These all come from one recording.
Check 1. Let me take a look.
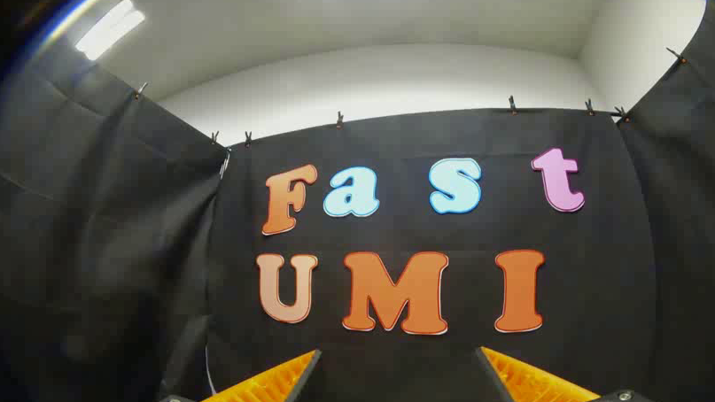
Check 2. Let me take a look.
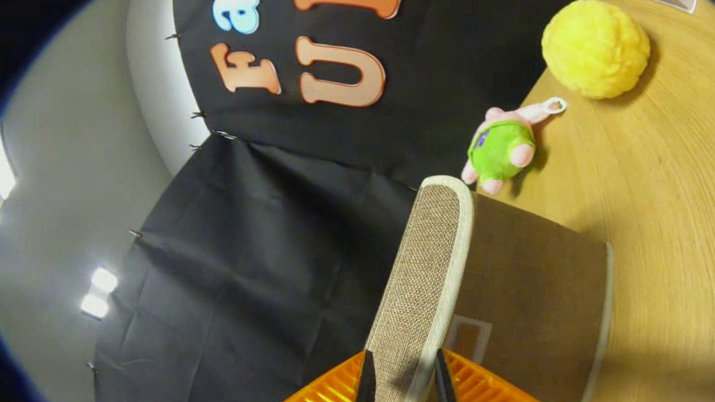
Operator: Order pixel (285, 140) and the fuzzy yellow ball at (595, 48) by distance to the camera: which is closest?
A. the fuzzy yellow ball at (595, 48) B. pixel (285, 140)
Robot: A. the fuzzy yellow ball at (595, 48)
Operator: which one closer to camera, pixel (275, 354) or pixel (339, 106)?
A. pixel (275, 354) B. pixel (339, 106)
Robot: A. pixel (275, 354)
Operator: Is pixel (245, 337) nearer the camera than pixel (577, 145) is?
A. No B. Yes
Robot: A. No
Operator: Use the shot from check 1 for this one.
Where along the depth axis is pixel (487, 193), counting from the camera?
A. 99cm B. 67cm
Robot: A. 99cm
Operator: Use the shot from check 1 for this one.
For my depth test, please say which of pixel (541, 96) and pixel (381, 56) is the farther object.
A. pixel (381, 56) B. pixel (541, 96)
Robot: A. pixel (381, 56)
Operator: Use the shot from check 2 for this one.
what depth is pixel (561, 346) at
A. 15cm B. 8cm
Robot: A. 15cm
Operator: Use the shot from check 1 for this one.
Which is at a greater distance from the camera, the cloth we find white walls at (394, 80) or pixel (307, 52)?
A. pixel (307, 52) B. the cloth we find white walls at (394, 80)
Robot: A. pixel (307, 52)
